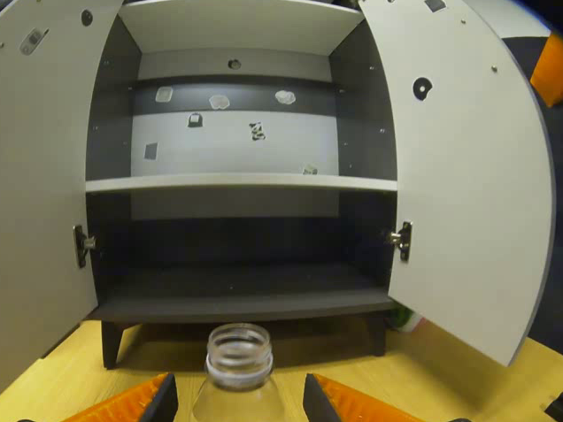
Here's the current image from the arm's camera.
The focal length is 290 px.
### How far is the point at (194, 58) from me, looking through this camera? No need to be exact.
Approximately 62 cm.

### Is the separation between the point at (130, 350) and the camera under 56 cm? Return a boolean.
true

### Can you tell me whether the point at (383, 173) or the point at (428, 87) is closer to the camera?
The point at (428, 87) is closer.

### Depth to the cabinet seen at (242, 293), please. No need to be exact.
It's 43 cm away.

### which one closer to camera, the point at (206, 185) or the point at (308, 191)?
The point at (206, 185).

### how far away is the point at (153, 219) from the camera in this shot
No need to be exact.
56 cm.

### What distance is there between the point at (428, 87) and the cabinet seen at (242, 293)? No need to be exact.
Straight line: 46 cm.

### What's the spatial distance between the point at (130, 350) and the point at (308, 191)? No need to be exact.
Roughly 53 cm.

